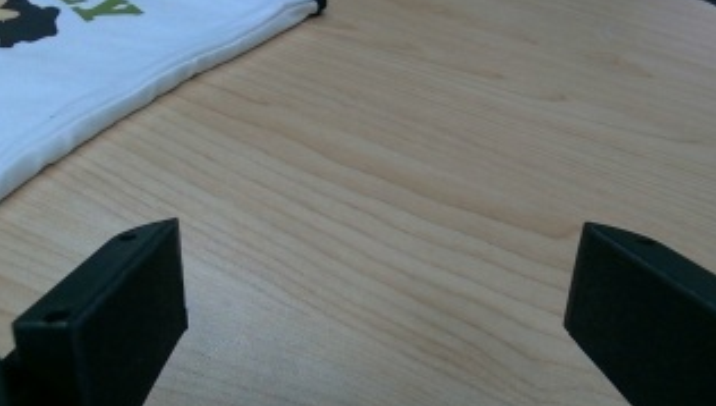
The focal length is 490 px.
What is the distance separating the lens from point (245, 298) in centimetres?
13.8

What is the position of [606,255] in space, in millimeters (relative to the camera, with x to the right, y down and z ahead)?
(44, 9, 89)

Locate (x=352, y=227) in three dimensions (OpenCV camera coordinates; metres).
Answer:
(-0.002, 0.008, 0.165)

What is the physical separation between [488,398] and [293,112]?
133 mm

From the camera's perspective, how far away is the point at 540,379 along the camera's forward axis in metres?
0.136

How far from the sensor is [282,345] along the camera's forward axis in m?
0.129

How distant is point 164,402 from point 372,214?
0.089m

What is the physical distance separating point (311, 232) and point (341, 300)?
1.09 inches

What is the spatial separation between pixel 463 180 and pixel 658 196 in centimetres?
8.4

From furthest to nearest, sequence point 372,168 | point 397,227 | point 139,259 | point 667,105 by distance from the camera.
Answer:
1. point 667,105
2. point 372,168
3. point 397,227
4. point 139,259

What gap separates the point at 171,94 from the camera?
20.2 cm

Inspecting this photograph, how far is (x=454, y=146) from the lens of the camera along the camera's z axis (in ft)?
0.687

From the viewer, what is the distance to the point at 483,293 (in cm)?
15.4

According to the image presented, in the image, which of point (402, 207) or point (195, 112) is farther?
point (195, 112)

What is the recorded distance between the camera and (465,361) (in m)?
0.136

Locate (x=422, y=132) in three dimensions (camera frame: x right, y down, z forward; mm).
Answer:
(27, -30, 213)

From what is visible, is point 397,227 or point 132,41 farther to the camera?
point 132,41

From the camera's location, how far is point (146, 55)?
0.214 meters

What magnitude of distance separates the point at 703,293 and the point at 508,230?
4.15 inches

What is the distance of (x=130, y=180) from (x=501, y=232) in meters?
0.130

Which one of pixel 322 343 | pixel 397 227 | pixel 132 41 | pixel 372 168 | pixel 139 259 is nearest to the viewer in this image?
pixel 139 259

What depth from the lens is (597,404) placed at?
0.134m
